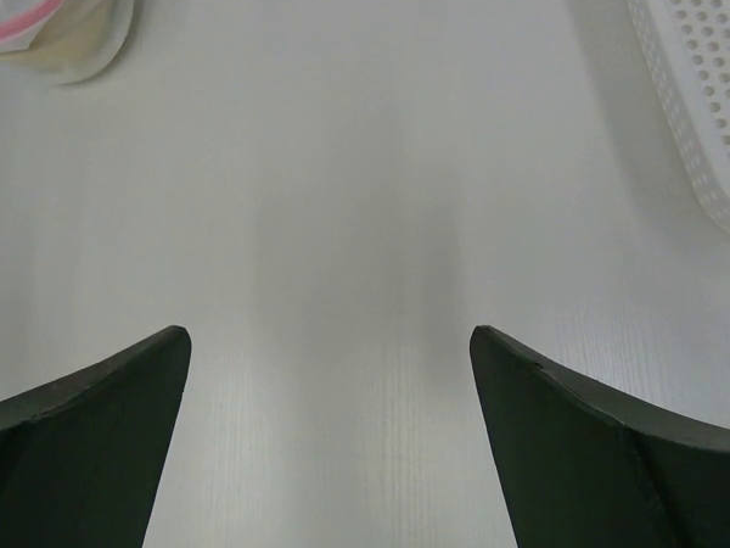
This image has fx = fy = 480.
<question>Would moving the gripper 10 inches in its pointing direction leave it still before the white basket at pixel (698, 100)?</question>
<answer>No.</answer>
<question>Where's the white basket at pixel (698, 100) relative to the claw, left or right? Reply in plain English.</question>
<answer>For the white basket at pixel (698, 100), it's right.</answer>
